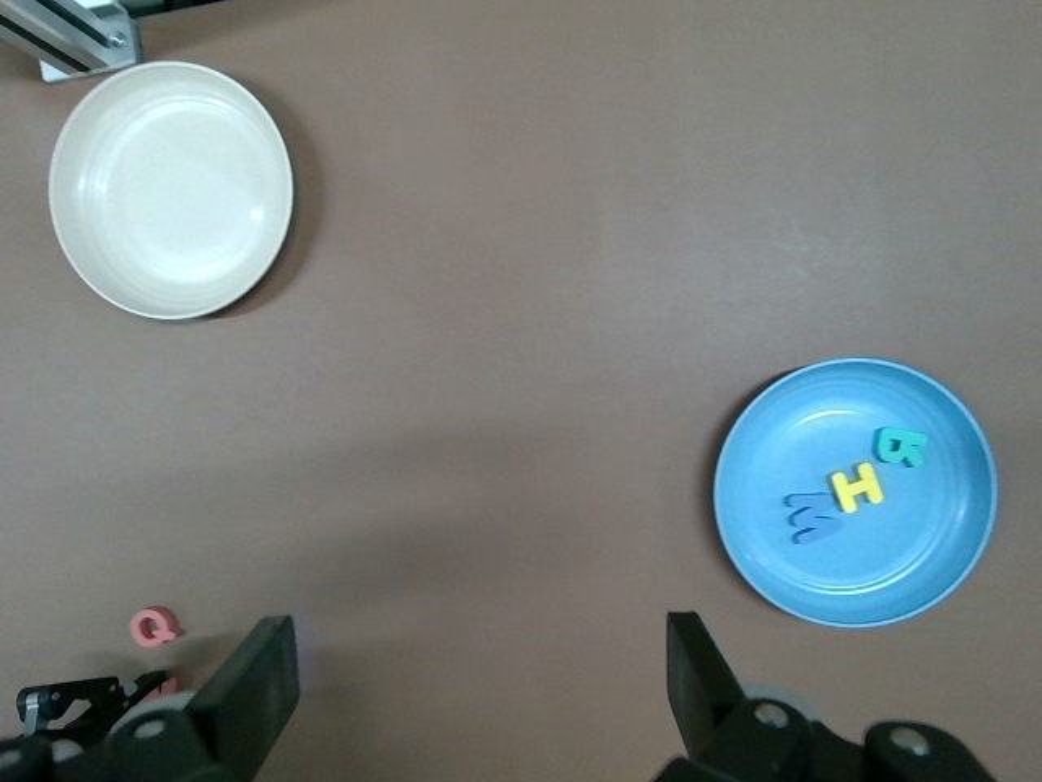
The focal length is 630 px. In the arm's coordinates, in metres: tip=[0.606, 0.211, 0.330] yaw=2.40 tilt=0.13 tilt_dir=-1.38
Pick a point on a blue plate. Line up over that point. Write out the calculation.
Blue plate: pixel (873, 566)
Where the gripper would land: (553, 453)
Offset right in the picture ≈ 0.242 m
Offset up in the picture ≈ -0.086 m
Picture right, in the arm's axes = (cos(yaw), sin(yaw)) = (cos(2.40), sin(2.40)) = (-0.737, 0.675)
Picture up, in the arm's axes = (-sin(yaw), cos(yaw)) = (-0.675, -0.737)
Move = offset right × picture right + offset up × picture up = 0.242 × (-0.737, 0.675) + (-0.086) × (-0.675, -0.737) = (-0.120, 0.227) m
Goal = tip + move = (0.606, 0.211) + (-0.120, 0.227) = (0.486, 0.438) m
Distance to move = √((-0.120)² + 0.227²) = 0.257 m
Lined up to begin with (within 0.02 m)? 0.257 ≥ 0.02, so no
